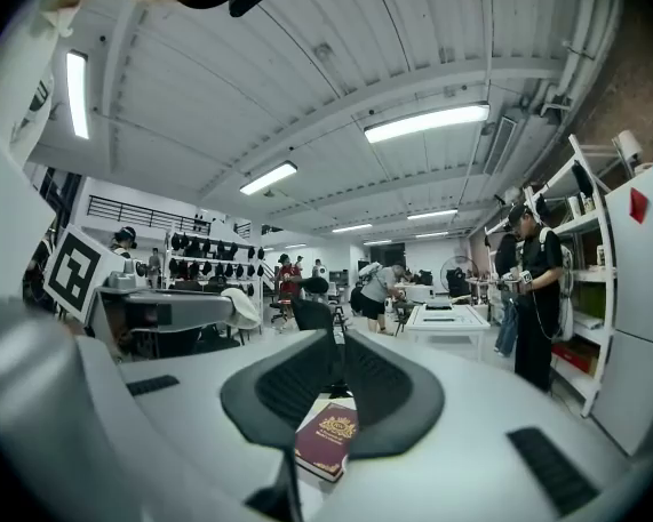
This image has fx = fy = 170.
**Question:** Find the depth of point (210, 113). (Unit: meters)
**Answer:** The depth of point (210, 113) is 1.35 m.

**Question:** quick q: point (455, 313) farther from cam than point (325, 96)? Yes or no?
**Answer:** no

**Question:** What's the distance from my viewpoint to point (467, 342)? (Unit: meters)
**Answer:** Looking through the camera, point (467, 342) is about 1.09 m away.

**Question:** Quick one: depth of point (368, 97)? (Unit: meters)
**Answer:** The camera sees point (368, 97) at a depth of 1.12 m.

